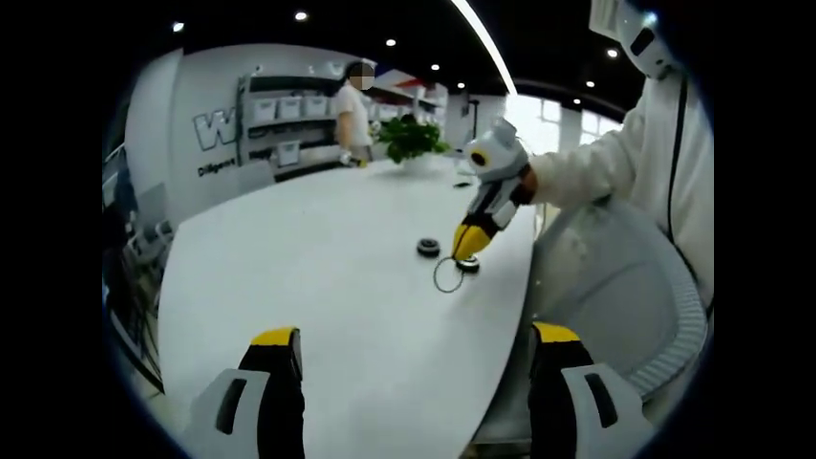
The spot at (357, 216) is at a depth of 0.5 meters.
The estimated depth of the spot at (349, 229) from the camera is 0.5 meters.
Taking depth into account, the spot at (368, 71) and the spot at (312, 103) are 0.9 meters apart.
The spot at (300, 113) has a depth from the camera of 1.8 meters.
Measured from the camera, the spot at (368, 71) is 1.2 meters away.
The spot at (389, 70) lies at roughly 3.0 meters from the camera.
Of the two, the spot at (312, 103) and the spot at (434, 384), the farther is the spot at (312, 103).
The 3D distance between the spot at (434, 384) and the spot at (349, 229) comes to 0.4 meters.
